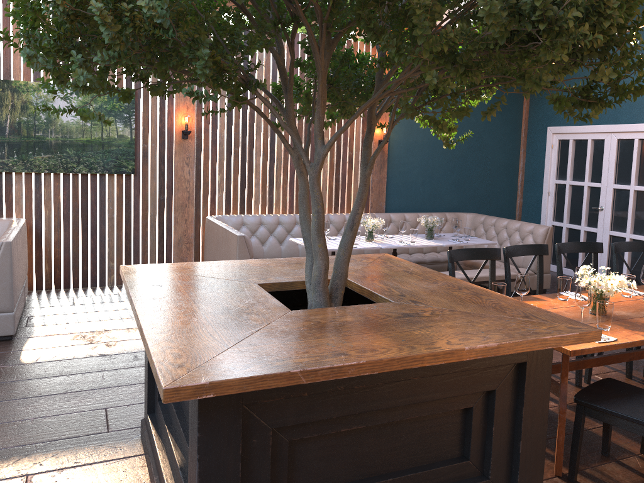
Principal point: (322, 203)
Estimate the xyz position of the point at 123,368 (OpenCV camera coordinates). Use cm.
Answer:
(-151, 125, 423)

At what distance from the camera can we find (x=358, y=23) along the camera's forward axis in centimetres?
210

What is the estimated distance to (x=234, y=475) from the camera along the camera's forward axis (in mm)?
1854

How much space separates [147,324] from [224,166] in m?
5.10

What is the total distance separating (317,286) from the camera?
8.74 feet

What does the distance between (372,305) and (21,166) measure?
5.07 m

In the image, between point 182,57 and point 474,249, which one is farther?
point 474,249

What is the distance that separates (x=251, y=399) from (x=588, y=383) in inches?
134

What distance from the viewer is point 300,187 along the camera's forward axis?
9.25 feet

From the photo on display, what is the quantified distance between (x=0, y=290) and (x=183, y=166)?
2.69m

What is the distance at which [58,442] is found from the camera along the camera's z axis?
3.15 m

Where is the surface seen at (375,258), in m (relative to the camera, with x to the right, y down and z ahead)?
(0.36, 0.36, 3.73)

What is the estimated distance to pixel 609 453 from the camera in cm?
323

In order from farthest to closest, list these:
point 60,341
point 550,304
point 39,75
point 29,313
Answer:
1. point 39,75
2. point 29,313
3. point 60,341
4. point 550,304

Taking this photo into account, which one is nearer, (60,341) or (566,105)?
(566,105)

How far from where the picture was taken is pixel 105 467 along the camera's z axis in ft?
9.59

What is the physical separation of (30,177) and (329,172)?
366 centimetres

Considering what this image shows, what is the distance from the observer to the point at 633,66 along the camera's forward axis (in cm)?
190

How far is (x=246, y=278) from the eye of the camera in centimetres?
300

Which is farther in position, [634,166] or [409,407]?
[634,166]

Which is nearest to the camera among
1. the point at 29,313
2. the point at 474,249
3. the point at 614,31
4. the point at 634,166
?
the point at 614,31

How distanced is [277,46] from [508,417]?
2016mm

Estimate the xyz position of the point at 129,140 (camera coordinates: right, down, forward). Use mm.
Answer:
(-2258, -743, 6518)
